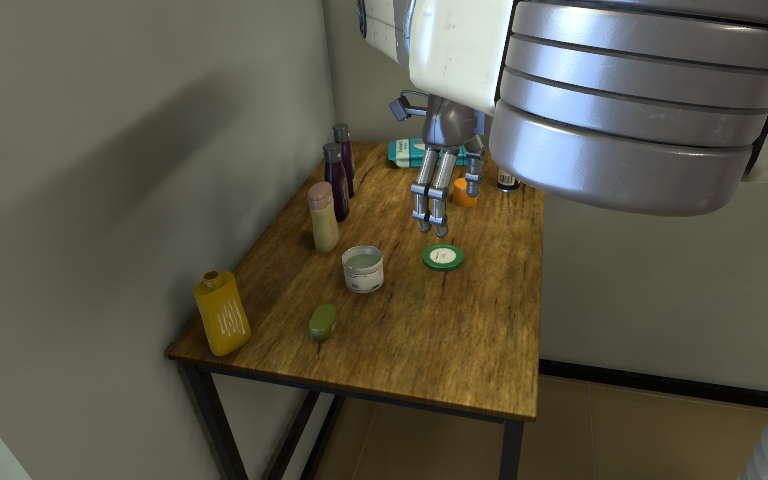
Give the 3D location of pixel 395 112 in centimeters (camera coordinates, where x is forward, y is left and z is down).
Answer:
(63.8, -1.4, -15.4)

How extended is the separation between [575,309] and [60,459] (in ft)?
4.15

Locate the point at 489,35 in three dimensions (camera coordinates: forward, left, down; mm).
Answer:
(243, -48, -94)

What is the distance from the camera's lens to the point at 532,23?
193mm

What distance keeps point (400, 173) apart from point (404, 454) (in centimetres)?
77.5

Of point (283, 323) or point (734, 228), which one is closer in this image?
point (283, 323)

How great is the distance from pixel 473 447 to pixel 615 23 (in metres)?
1.43

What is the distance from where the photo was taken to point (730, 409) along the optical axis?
4.872ft

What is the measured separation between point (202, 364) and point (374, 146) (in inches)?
28.58

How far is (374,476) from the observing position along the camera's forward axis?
1385mm

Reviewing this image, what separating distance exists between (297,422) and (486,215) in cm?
63.8

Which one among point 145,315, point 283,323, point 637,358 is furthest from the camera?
point 637,358

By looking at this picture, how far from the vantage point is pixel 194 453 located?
0.87 metres

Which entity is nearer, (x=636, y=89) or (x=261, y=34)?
(x=636, y=89)

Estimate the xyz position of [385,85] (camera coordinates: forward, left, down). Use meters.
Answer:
(1.264, -0.004, -0.369)

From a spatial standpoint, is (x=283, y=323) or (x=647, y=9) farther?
(x=283, y=323)

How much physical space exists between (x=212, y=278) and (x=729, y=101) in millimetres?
638

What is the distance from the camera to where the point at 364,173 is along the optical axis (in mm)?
1182

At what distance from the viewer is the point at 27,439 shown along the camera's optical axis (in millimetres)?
559

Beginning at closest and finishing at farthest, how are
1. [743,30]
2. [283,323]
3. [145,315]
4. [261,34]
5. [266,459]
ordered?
1. [743,30]
2. [145,315]
3. [283,323]
4. [261,34]
5. [266,459]

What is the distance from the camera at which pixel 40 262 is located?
0.55m

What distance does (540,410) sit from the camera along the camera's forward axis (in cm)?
152.3

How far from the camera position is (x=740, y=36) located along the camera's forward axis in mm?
163
